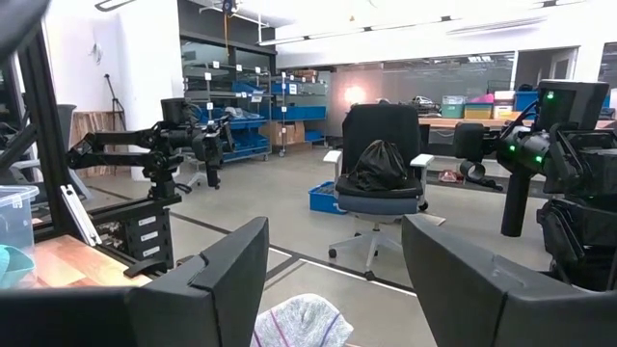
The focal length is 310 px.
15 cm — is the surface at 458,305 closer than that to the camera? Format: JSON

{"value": true}

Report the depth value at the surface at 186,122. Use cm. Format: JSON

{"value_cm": 83.5}

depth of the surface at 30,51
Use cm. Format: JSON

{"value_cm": 58.4}

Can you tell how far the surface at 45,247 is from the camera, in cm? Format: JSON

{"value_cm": 60.8}

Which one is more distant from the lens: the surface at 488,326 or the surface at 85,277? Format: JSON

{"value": "surface at 85,277"}

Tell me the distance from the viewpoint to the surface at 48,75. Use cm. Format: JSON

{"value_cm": 61.2}

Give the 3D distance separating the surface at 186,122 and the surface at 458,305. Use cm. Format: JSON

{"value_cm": 86.3}

